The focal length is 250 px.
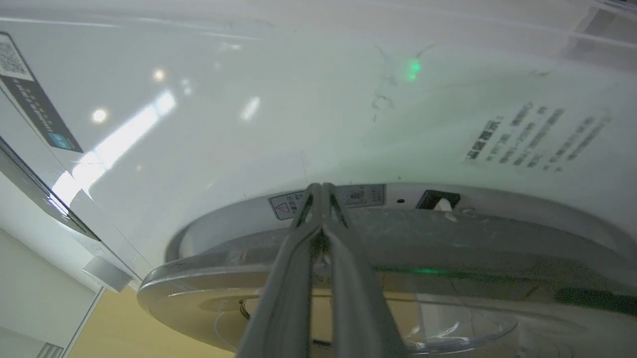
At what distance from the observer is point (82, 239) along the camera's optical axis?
0.803 ft

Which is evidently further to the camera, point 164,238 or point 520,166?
point 164,238

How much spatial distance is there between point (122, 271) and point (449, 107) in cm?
38.7

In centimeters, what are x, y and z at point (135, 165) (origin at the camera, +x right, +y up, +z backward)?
(-10.8, 0.7, -14.3)

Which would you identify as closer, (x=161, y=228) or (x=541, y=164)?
(x=541, y=164)

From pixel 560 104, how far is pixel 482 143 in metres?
0.029

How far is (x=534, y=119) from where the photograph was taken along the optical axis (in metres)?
0.092

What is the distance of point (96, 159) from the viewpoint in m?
0.144

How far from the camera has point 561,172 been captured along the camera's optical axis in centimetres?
10.8

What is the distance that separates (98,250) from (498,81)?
1.214 ft

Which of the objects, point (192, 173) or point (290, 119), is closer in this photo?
point (290, 119)

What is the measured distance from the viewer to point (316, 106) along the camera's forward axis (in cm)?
9.8

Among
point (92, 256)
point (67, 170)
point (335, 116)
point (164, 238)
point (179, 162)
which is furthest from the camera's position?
point (92, 256)

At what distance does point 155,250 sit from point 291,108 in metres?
0.208

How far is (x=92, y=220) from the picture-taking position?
0.204 metres

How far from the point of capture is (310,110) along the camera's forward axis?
0.100 meters

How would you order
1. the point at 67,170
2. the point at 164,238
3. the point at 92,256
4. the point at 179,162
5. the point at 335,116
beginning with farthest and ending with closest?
the point at 92,256 > the point at 164,238 > the point at 67,170 > the point at 179,162 > the point at 335,116

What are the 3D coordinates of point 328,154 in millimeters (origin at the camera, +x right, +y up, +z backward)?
(5, 10, -114)

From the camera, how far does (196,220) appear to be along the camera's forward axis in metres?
0.172

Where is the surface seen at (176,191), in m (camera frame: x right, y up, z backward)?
(-0.090, -0.010, -0.154)

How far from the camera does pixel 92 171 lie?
6.05 inches

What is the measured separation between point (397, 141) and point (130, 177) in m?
0.160

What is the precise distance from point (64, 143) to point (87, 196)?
0.179 feet
